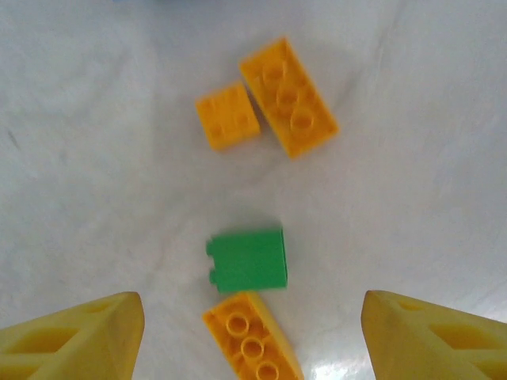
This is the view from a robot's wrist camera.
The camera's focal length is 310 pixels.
Is the green brick at (247, 260) wider than 80 millimeters in width? (Y/N) N.
If the green brick at (247, 260) marks the destination, how far should the orange brick at (253, 344) travel left/right, up/down and forward/back as the camera sees it? Use mm. 4 millimeters left; 51 millimeters up; 10 millimeters back.
